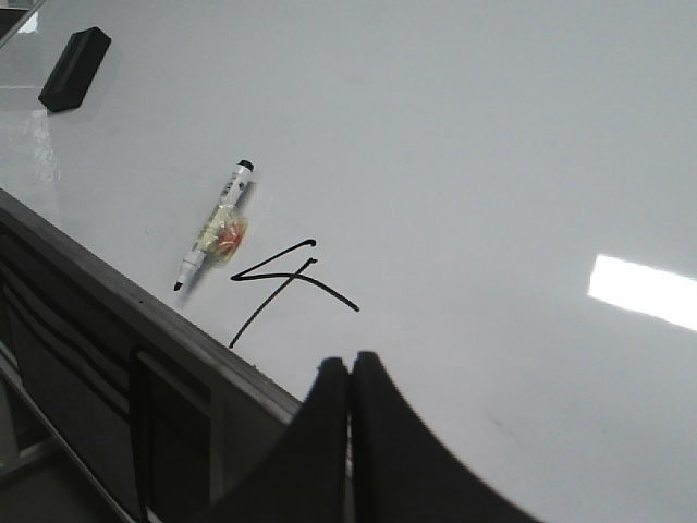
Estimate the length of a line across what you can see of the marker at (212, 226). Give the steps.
Real span ≈ 12.9 cm
Edge pixels: (177, 290), (249, 162)
Span in pixels = √((249 − 177)² + (290 − 162)²) = 147 px
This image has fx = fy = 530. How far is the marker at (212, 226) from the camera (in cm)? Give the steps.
Depth = focal length × real span / span in pixels = 530 × 12.9 / 147 = 46.5 cm
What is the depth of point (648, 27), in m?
0.403
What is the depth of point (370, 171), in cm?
45.0
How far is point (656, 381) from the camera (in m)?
0.300
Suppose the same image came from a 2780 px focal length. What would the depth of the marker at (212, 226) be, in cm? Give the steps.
Depth = focal length × real span / span in pixels = 2780 × 12.9 / 147 = 244.0 cm
